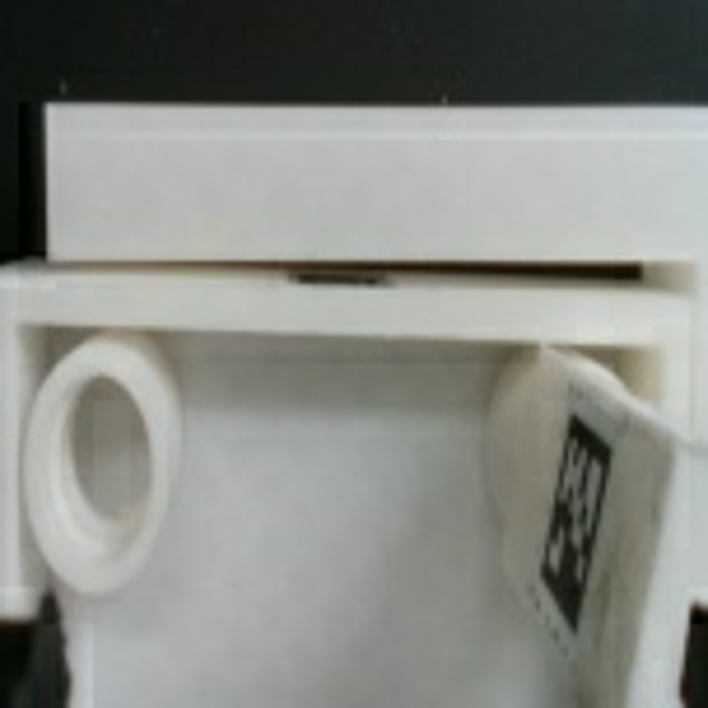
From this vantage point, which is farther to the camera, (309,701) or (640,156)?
(309,701)

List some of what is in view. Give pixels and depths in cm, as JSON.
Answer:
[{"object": "round socket", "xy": [109, 463], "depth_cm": 19.7}, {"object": "tabletop", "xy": [309, 584], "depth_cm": 20.4}, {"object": "tagged leg", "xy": [617, 505], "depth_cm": 12.8}]

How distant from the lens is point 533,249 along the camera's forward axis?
17.6 cm

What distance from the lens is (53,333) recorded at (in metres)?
0.176

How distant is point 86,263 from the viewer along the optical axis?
0.171 meters

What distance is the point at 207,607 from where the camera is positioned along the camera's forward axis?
20.2 centimetres

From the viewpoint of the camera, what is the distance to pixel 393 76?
200 millimetres

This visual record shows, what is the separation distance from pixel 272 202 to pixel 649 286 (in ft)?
0.300

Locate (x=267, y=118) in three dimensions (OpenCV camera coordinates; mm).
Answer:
(-20, -31, 169)

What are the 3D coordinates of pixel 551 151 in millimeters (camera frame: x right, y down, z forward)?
(47, -27, 175)

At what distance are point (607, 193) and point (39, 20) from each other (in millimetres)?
148

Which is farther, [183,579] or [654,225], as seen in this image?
[183,579]

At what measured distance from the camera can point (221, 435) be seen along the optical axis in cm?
19.9

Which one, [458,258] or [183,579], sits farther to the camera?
[183,579]

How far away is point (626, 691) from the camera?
11.7 centimetres

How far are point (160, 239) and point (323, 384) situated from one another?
52 millimetres

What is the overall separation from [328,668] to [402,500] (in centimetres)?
3.3

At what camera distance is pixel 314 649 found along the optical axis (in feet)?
0.674
